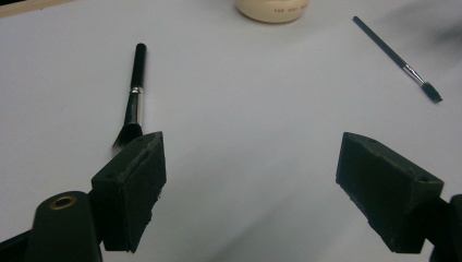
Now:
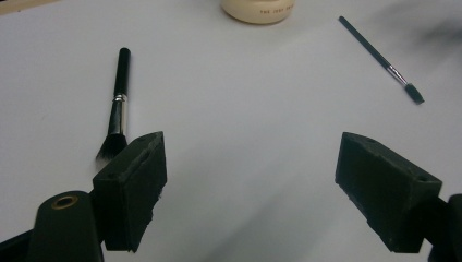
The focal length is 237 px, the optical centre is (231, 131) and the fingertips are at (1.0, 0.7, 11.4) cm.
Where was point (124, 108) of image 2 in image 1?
[140, 100]
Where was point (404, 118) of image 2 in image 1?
[421, 117]
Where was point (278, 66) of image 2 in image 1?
[292, 63]
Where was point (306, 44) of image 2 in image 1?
[320, 43]
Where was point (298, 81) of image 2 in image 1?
[311, 79]
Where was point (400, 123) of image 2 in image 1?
[417, 122]
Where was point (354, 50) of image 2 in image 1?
[369, 49]
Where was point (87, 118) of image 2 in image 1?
[104, 109]
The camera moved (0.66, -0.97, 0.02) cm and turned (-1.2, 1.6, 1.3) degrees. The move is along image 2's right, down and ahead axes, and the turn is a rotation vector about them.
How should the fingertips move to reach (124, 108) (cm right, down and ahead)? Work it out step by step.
Same point in image 1: (140, 100)
Lens distortion: small
Corrected for the turn = (140, 100) rotated by (1.2, -1.6, -1.3) degrees = (131, 97)
Shift in y = 97 - 108 = -11 px
Pixels from centre = 97 - 131 = -34 px
Depth = (focal length * move down - pixels from centre * move ahead) / shift = (237 * (-0.97) - (-34) * 0.02) / (-11) = (-229.89 - (-0.68)) / (-11) = -229.21 / (-11) = 20.8 cm
Right of the camera = (x - centre x) * depth / focal length = (124 - 231) * 20.8 / 237 = -9.4 cm
Down from the camera = (y - centre y) * depth / focal length = (108 - 131) * 20.8 / 237 = -2.0 cm
From the fingertips = (right, down, depth) - fingertips = (-9.4, -2.0, 20.8) - (1.0, 0.7, 11.4) = (-10.4, -2.7, 9.4) cm
Between the fingers? no
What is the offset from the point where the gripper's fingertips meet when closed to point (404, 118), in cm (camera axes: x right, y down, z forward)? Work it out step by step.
Same point in image 1: (421, 117)
Lens distortion: small, but the parallax is too slight for a reliable depth
Depth by eye ~ 22.9 cm
Right of the camera ~ 16.9 cm
Down from the camera ~ -1.2 cm
From the fingertips = (right, down, depth) - fingertips = (16.9, -1.2, 22.9) - (1.0, 0.7, 11.4) = (15.9, -1.9, 11.5) cm
Between the fingers? no
